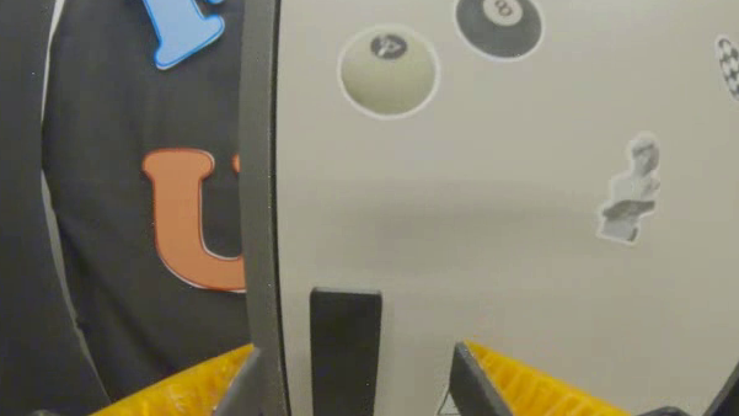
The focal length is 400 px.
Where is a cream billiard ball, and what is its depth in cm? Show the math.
Pixel: (389, 70)
Opposite edges: (338, 72), (439, 72)
Size in the image = 439 - 338 = 101 px
Physical size ≈ 5.0 cm
Distance from the camera = focal length × physical size / size in the image = 400 × 5.0 / 101 = 19.8 cm
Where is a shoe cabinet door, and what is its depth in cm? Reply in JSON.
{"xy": [520, 238], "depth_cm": 19.5}
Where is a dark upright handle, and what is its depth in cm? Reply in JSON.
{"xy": [344, 379], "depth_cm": 22.1}
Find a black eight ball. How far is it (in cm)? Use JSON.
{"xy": [498, 20], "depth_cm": 17.5}
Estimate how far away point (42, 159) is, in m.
0.745
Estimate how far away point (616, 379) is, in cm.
20.6
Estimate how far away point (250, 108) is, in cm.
19.9
